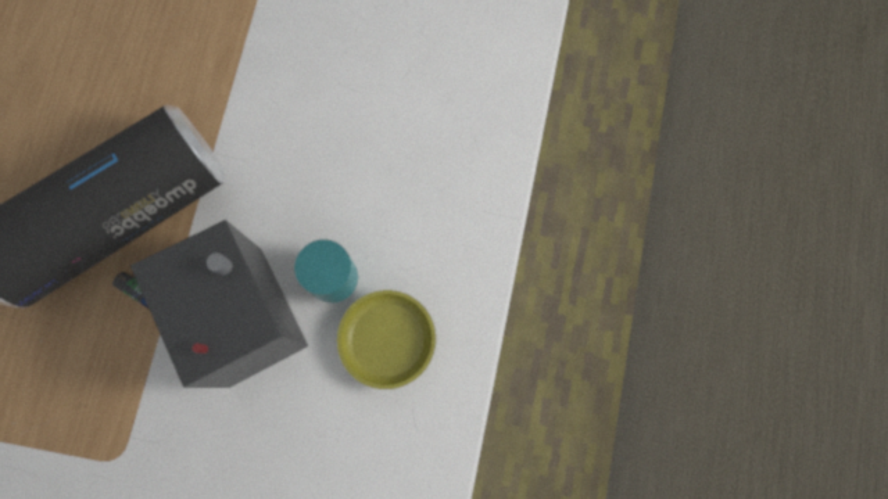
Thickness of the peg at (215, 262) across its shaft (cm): 0.9
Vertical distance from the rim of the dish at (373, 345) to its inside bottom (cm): 0.8
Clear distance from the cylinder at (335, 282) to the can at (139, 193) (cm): 6.6
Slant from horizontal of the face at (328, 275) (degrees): 0
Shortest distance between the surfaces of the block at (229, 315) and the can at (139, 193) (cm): 3.2
